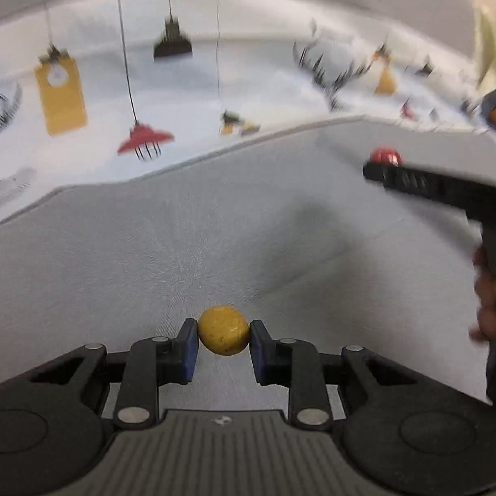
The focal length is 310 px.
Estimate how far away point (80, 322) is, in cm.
23.0
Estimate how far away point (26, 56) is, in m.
0.277
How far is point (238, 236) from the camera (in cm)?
30.1
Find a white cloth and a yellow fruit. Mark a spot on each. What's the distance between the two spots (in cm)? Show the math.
White cloth: pixel (193, 115), depth ≈ 41.7 cm
Yellow fruit: pixel (223, 336), depth ≈ 12.9 cm
Offset across the image ≈ 24.4 cm
Depth offset = 41.7 - 12.9 = 28.8 cm
Total distance = √(offset across the image² + depth offset²) = √(24.4² + 28.8²) = 37.7 cm
